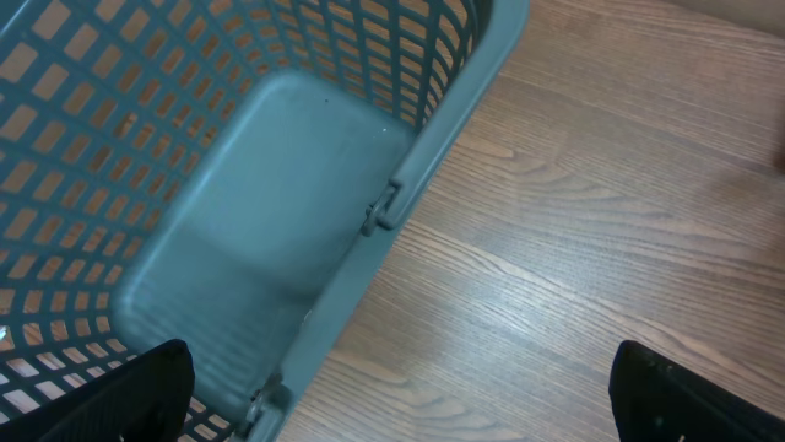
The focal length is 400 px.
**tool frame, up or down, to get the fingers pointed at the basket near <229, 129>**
down

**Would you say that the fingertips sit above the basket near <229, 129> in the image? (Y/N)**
N

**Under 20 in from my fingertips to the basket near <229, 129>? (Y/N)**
Y

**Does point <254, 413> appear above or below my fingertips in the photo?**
below

